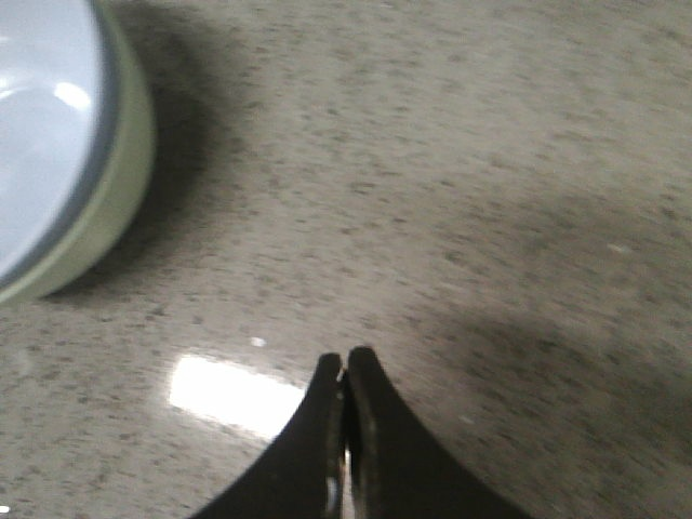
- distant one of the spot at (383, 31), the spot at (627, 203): The spot at (383, 31)
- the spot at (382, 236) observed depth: 20.7 cm
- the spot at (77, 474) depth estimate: 21.2 cm
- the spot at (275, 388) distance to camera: 20.4 cm
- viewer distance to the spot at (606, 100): 20.1 cm
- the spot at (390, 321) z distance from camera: 20.1 cm
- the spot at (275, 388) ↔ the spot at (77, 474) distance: 8.7 cm
